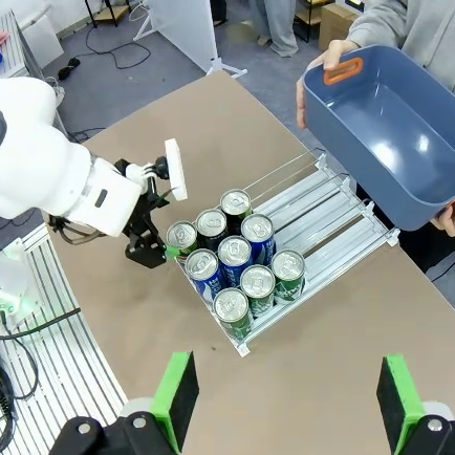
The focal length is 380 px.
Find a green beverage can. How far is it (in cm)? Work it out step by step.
Location: (287, 266)
Opposite edges: (276, 277), (304, 277)
Apparent size = 304 − 276 = 28 px
Physical size ≈ 4.2 cm
Depth = focal length × physical size ÷ apparent size = 380 × 4.2 ÷ 28 = 57.0 cm
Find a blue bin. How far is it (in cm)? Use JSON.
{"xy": [399, 131], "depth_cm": 57.8}
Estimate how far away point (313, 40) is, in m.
2.28
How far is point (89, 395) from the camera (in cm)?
73.4
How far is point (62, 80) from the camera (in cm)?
217.1
